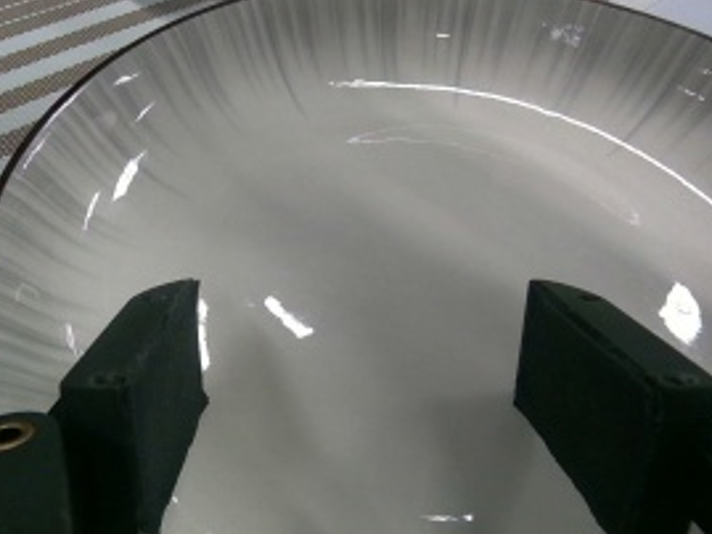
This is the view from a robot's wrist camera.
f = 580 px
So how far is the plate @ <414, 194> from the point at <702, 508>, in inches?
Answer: 3.9
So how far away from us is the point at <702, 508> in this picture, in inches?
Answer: 2.5
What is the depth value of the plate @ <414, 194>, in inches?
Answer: 5.9
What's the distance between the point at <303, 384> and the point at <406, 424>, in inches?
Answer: 0.8
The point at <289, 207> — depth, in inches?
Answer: 5.7
